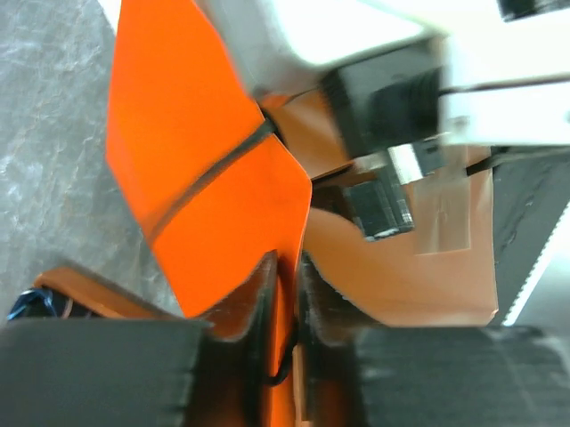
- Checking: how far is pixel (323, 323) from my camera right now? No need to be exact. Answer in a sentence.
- Pixel (323, 323) is at a depth of 8 cm.
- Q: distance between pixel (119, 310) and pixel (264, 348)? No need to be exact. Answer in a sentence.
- The 3D distance between pixel (119, 310) and pixel (264, 348) comes to 28 cm.
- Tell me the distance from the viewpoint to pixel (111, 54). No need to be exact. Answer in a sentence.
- The camera's distance to pixel (111, 54) comes out to 36 cm.
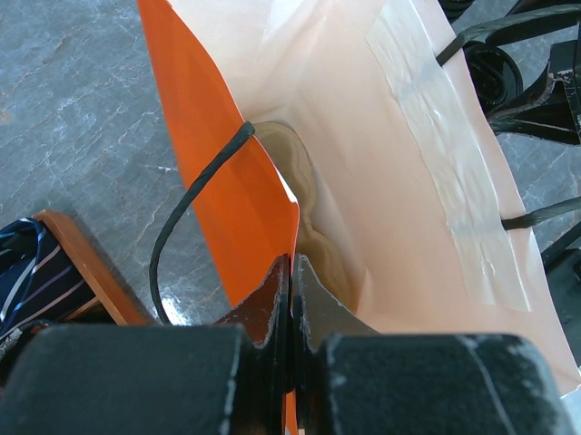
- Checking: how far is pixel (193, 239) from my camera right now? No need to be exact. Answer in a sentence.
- Pixel (193, 239) is at a depth of 37 cm.
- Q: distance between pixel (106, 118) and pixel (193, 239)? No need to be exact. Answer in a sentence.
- The 3D distance between pixel (106, 118) and pixel (193, 239) comes to 16 cm.
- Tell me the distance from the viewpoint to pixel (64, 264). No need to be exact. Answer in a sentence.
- The camera's distance to pixel (64, 264) comes out to 29 cm.
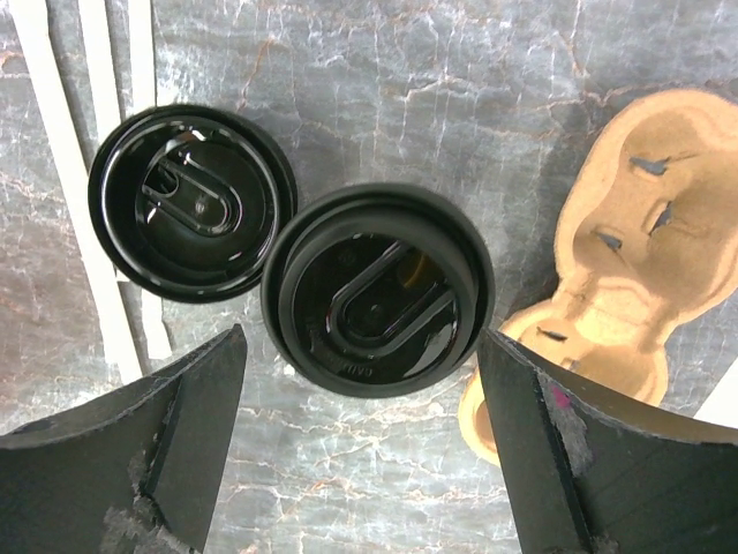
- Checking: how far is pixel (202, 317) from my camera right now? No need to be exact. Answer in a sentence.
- Pixel (202, 317) is at a depth of 27 cm.
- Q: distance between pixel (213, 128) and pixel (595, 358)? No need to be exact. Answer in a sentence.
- The 3D distance between pixel (213, 128) and pixel (595, 358) comes to 25 cm.
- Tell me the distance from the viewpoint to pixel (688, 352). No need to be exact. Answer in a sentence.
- The camera's distance to pixel (688, 352) comes out to 29 cm.
